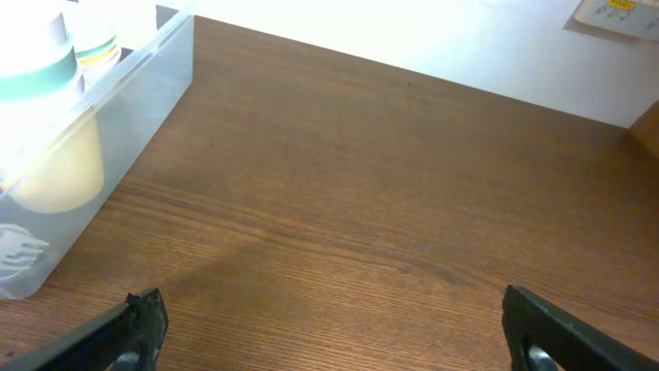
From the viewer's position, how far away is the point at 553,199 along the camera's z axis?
406 mm

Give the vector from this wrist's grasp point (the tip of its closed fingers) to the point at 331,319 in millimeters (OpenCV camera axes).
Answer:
(3, 62, 143)

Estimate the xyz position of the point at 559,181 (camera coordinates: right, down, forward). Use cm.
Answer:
(30.7, -0.3, 43.6)

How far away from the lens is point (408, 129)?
0.445 meters

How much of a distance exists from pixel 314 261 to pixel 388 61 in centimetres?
43.8

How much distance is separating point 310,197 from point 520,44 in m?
0.469

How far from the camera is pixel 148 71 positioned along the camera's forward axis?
27.3 centimetres

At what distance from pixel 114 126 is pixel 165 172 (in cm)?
6.7

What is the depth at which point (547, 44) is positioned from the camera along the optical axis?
53.9 cm

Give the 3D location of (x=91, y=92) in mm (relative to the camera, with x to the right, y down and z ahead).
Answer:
(-146, -57, 205)

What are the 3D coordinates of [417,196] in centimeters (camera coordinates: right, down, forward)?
(9.6, 1.3, 35.3)

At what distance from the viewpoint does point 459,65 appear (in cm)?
57.7

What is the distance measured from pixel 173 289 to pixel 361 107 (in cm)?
32.8

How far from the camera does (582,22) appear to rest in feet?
1.665

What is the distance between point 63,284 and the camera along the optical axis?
21.5 cm

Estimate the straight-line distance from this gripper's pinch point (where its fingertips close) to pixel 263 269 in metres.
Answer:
0.170

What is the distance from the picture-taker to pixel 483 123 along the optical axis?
0.508 m

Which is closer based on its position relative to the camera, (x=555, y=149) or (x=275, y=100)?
(x=275, y=100)

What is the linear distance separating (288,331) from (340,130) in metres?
0.250

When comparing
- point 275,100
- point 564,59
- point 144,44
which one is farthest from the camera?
point 564,59

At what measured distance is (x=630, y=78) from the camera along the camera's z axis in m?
0.560

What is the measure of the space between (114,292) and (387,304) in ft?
0.630

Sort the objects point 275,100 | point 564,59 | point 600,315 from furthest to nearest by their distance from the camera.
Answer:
point 564,59, point 275,100, point 600,315

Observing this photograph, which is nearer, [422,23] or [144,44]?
[144,44]

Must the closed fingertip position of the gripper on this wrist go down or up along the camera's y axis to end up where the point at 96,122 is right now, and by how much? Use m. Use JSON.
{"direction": "up", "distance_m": 0.075}

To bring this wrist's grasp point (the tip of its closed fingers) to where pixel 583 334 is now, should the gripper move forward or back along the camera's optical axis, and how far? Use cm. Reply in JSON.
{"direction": "back", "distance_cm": 2.8}

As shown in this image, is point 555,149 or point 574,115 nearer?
point 555,149
